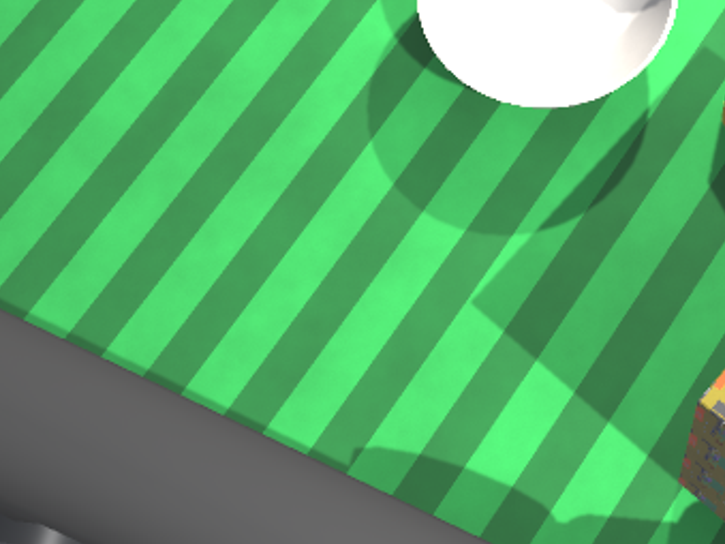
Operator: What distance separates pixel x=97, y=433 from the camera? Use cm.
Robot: 44.2 cm
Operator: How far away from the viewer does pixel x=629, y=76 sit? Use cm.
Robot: 84.2 cm
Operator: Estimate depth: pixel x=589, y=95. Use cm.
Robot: 86.0 cm
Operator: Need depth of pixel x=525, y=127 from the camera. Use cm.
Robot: 89.5 cm
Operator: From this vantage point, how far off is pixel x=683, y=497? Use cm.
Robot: 81.1 cm
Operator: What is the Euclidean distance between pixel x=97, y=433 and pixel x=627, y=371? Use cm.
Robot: 45.7 cm
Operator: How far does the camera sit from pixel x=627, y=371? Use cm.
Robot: 83.8 cm
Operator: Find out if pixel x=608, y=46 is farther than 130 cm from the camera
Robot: Nope
